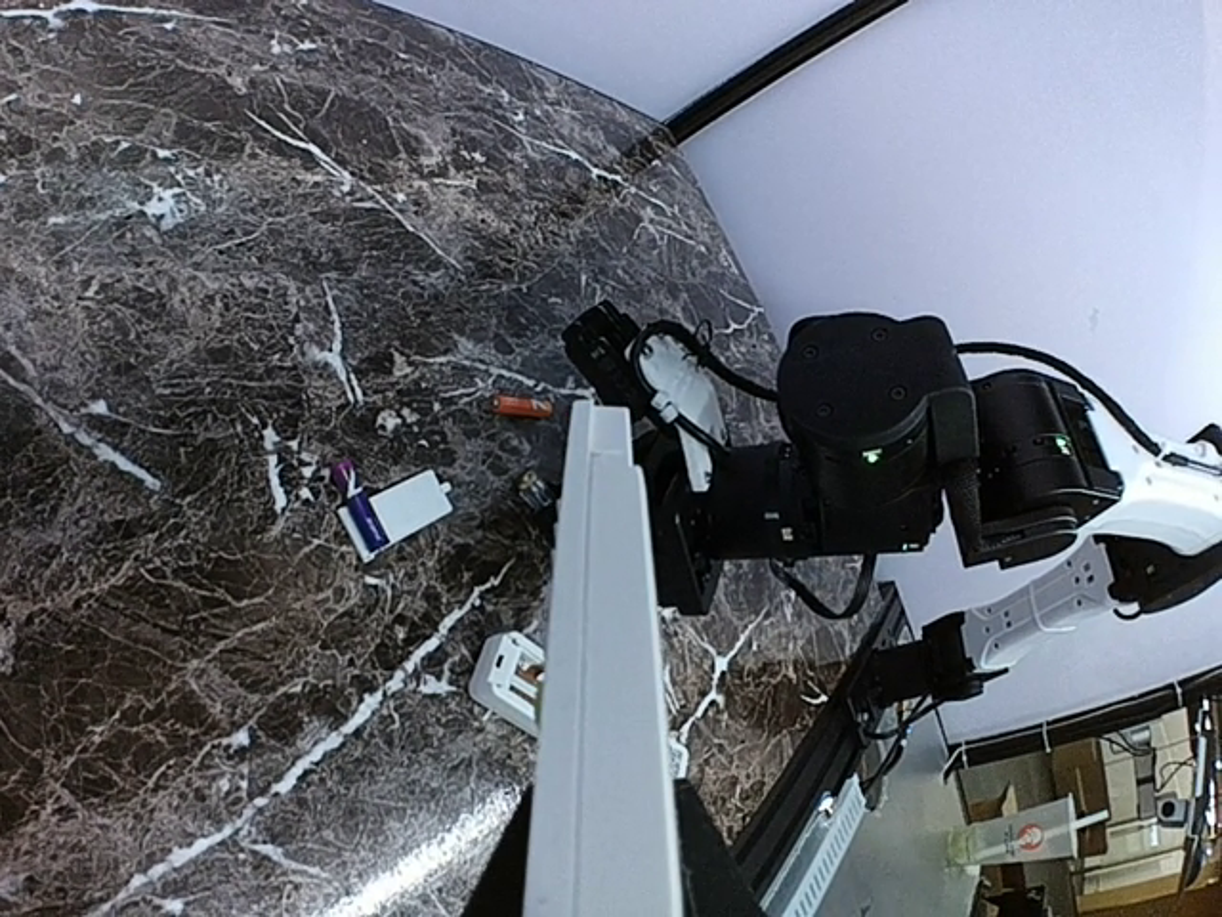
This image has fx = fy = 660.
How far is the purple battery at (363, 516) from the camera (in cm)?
28.9
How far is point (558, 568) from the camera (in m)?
0.096
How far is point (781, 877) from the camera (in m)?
0.411
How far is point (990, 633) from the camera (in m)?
0.516
